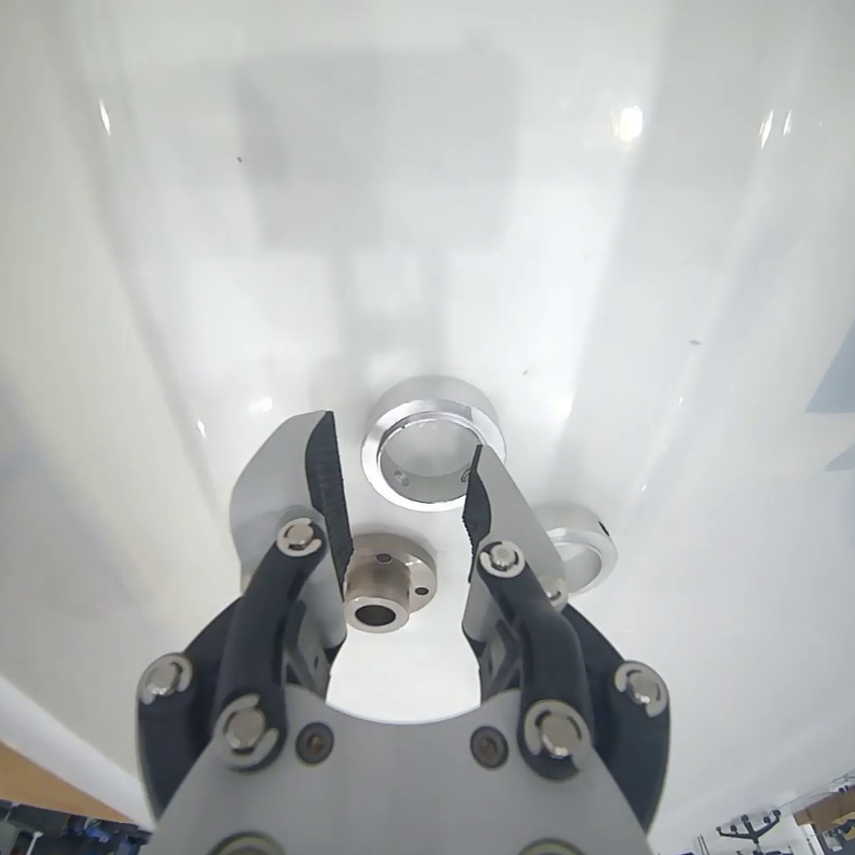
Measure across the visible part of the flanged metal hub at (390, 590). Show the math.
Real size ≈ 4.8 cm
Edges: (387, 633), (395, 532)
Size in pixels = √((395 - 387)² + (633 - 532)²) = 101 px
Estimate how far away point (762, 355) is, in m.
0.129
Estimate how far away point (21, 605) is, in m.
0.151
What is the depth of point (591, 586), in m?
0.182
